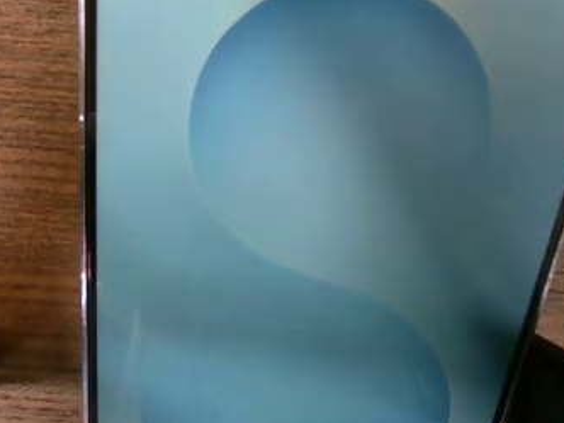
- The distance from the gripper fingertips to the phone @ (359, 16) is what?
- 2.4 in.
